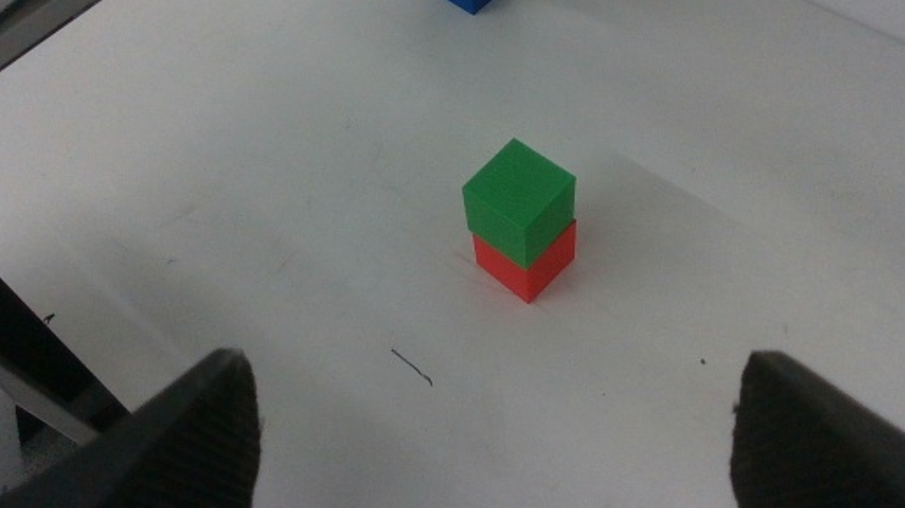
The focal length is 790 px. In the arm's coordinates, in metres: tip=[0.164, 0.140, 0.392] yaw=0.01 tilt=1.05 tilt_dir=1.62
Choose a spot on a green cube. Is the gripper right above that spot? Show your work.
Green cube: at (519, 192)
Where the gripper would land: below the picture
Gap right in the picture ≈ 0.014 m
Gap up in the picture ≈ 0.255 m
Picture right, in the arm's axes = (cos(yaw), sin(yaw)) = (cos(0.01), sin(0.01)) = (1.000, 0.010)
Picture up, in the arm's axes = (-sin(yaw), cos(yaw)) = (-0.010, 1.000)
Move = gap right × picture right + gap up × picture up = 0.014 × (1.000, 0.010) + 0.255 × (-0.010, 1.000) = (0.011, 0.255) m
Target = tip + move = (0.164, 0.140) + (0.011, 0.255) = (0.175, 0.395) m
Length of the move = √(0.011² + 0.255²) = 0.255 m
Lined up (within 0.02 m)? 0.255 ≥ 0.02, so no
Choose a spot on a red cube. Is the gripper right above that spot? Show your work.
Red cube: at (528, 262)
Where the gripper would land: below the picture
Gap right in the picture ≈ 0.017 m
Gap up in the picture ≈ 0.237 m
Picture right, in the arm's axes = (cos(yaw), sin(yaw)) = (cos(0.01), sin(0.01)) = (1.000, 0.010)
Picture up, in the arm's axes = (-sin(yaw), cos(yaw)) = (-0.010, 1.000)
Move = gap right × picture right + gap up × picture up = 0.017 × (1.000, 0.010) + 0.237 × (-0.010, 1.000) = (0.015, 0.237) m
Target = tip + move = (0.164, 0.140) + (0.015, 0.237) = (0.179, 0.377) m
Length of the move = √(0.015² + 0.237²) = 0.237 m
Lined up (within 0.02 m)? 0.237 ≥ 0.02, so no
